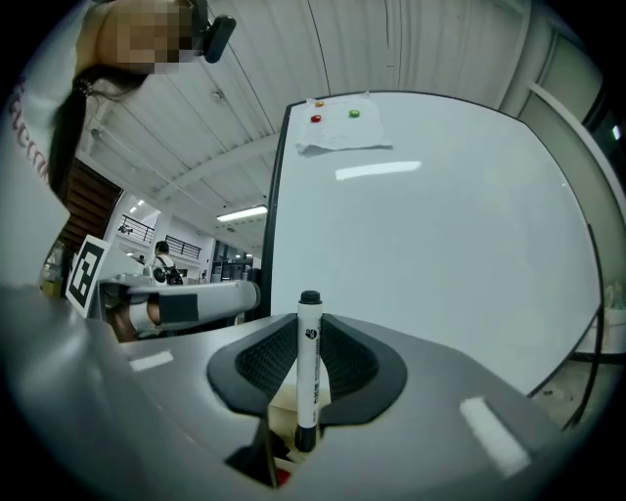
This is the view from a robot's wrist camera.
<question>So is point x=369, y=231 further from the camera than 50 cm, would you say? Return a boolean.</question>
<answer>false</answer>
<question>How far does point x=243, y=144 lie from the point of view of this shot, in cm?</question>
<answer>roughly 155.3 cm</answer>
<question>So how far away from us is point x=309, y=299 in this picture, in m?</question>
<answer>roughly 0.105 m</answer>
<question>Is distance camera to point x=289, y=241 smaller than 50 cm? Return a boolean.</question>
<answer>true</answer>
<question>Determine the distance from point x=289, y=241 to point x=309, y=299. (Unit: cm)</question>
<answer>roughly 13.2 cm</answer>
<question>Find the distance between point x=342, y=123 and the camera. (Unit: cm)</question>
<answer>roughly 28.4 cm</answer>
